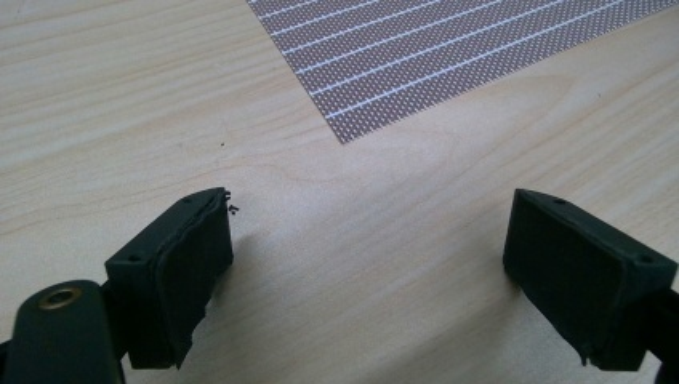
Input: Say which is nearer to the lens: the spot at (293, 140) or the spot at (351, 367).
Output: The spot at (351, 367)
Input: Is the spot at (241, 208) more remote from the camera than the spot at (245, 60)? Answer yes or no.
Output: No
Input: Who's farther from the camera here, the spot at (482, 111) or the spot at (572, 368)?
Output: The spot at (482, 111)
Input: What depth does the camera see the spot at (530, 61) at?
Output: Around 5.5 in
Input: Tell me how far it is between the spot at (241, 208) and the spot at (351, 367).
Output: Around 2.2 in
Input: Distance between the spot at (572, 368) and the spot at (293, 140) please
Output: Around 4.1 in
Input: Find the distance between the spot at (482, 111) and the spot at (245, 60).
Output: Around 3.7 in
